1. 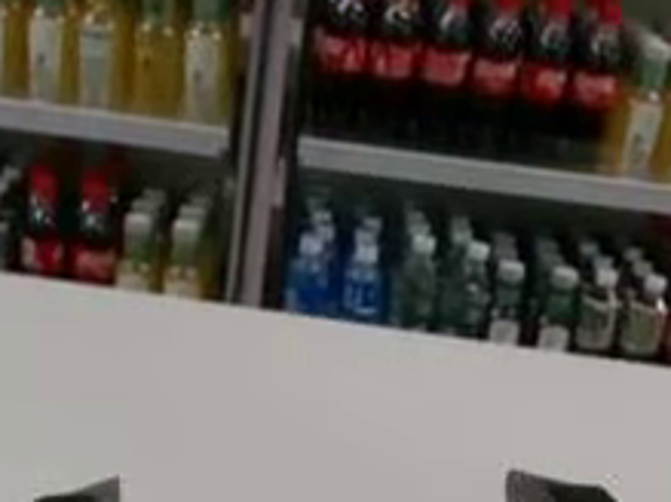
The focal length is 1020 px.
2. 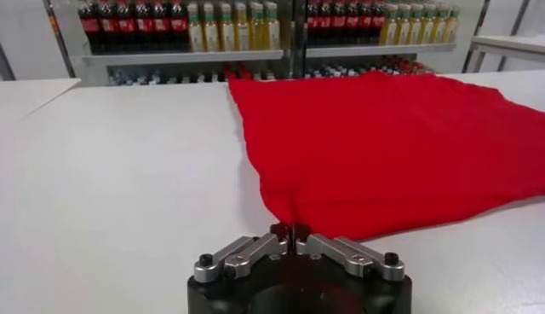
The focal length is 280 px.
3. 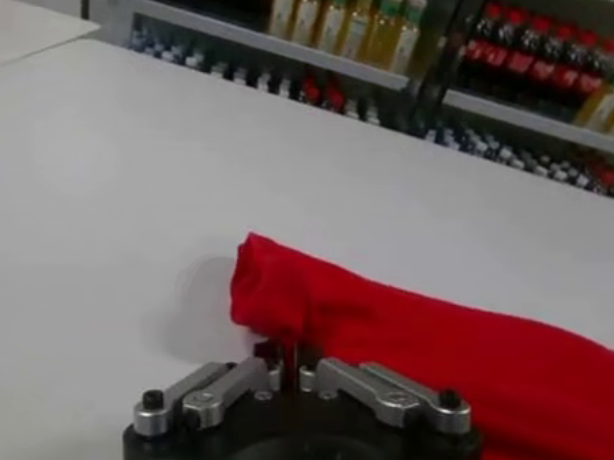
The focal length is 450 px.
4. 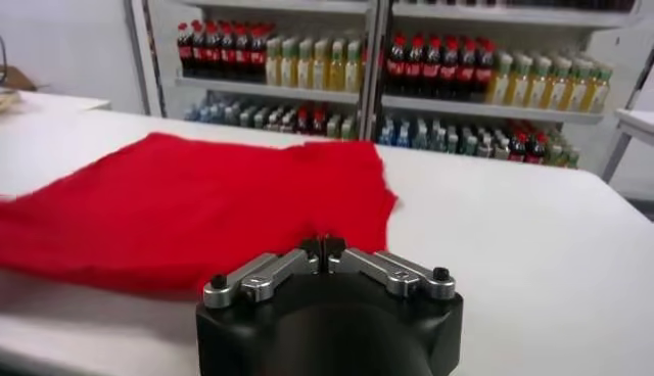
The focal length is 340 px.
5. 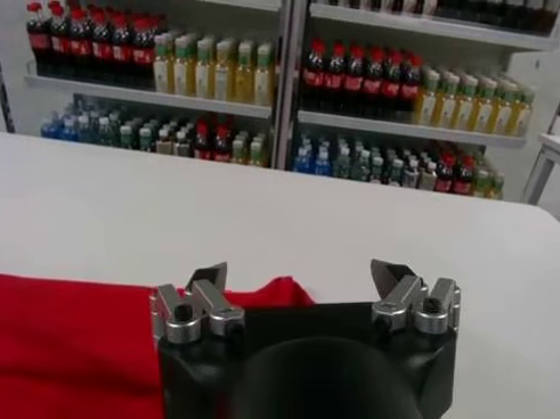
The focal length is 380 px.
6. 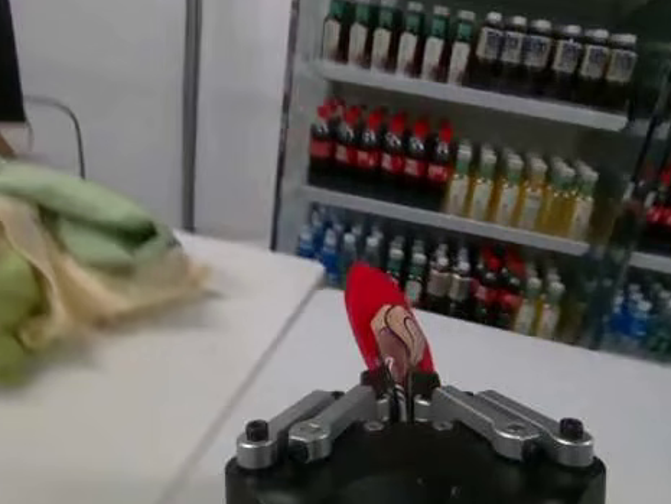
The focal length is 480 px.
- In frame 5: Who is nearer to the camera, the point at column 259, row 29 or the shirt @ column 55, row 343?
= shirt @ column 55, row 343
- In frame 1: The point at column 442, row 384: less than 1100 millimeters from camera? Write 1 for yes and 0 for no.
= 1
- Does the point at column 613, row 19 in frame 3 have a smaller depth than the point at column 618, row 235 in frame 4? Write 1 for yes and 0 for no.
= 0
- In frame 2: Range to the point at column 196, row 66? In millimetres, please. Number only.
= 1535
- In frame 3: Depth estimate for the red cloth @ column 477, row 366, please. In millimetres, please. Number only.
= 268
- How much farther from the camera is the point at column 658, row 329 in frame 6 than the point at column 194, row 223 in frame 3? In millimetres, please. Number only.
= 1067
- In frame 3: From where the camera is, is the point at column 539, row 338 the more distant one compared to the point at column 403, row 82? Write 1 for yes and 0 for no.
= 0
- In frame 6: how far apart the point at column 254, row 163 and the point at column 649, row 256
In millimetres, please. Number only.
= 1557
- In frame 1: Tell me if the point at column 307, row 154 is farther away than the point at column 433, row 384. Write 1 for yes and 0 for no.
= 1
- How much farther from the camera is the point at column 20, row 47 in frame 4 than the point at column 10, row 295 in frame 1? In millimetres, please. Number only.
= 1709
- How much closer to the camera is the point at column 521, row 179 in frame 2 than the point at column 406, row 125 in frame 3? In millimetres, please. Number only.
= 1025
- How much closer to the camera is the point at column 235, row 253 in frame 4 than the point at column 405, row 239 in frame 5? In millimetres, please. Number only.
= 102
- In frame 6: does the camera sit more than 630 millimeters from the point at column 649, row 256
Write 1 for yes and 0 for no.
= 1
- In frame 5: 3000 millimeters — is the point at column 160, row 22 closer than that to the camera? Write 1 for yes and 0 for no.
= 1
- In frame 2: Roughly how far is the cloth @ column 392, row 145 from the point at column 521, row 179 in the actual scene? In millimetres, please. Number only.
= 136
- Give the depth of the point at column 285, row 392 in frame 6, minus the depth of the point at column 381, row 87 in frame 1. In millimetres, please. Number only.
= -958
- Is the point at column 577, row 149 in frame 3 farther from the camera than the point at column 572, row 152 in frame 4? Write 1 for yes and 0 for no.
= 1
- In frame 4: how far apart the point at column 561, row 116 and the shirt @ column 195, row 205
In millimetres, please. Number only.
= 1462
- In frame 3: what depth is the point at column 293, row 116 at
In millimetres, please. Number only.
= 520
